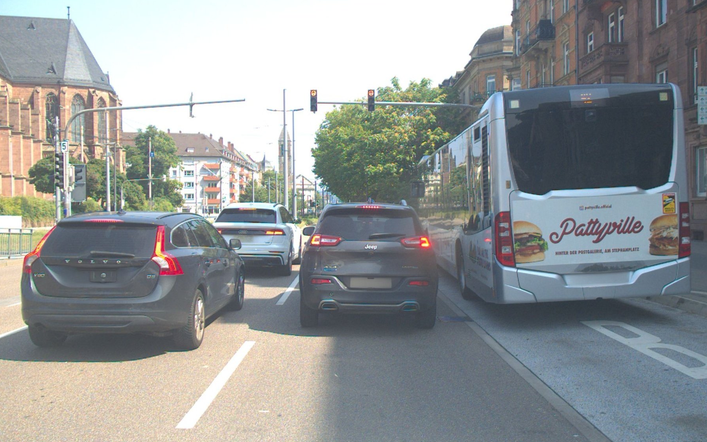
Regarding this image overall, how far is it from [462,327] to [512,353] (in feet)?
4.24

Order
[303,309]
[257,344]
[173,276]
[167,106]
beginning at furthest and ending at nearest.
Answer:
[167,106] > [303,309] > [257,344] > [173,276]

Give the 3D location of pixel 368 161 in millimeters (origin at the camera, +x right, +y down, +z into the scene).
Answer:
(1599, -5915, 66610)

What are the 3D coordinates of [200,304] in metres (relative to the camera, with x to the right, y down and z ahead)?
(-1.71, 0.88, 7.12)

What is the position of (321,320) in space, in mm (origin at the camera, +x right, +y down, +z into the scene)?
(-432, 1277, 8532)

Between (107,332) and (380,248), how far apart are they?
3.21m

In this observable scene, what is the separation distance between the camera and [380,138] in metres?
63.2

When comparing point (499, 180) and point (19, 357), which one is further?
point (499, 180)

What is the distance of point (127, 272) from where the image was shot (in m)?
6.41

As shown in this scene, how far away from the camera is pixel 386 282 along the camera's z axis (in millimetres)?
7885

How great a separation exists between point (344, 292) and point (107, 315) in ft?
9.04

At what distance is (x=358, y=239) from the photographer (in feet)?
25.7

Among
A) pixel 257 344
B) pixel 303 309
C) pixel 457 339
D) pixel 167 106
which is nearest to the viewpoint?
pixel 257 344

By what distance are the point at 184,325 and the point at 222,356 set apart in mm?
514

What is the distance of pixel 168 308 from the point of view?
6.46 m

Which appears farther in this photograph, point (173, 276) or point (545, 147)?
point (545, 147)

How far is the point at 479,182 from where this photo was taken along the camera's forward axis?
9.40 m

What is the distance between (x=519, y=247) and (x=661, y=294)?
1.89 meters

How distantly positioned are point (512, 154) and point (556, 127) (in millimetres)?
646

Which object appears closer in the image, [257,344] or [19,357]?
[19,357]

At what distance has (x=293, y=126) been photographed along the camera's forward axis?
2223 inches

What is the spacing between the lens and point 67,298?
6.35 m

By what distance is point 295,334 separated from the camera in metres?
8.07
